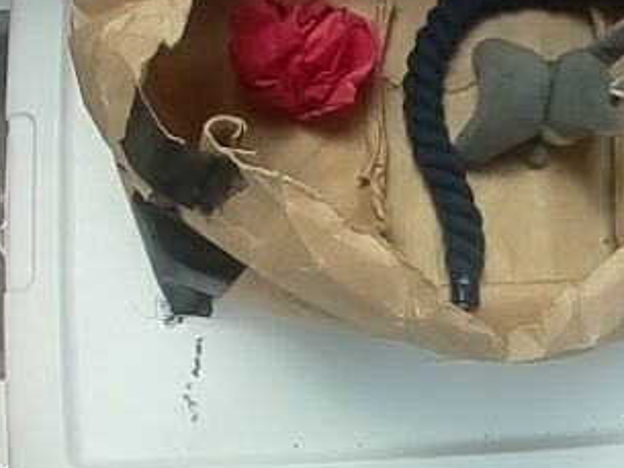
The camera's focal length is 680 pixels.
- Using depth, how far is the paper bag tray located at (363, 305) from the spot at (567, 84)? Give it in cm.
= 14.3
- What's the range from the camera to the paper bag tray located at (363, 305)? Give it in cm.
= 18.5
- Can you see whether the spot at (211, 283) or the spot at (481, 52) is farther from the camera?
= spot at (481, 52)
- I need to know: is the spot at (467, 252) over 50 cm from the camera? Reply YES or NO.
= NO
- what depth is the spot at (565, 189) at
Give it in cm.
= 28.9
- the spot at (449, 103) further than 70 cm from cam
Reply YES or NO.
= NO
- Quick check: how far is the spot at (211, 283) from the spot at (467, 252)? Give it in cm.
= 11.4
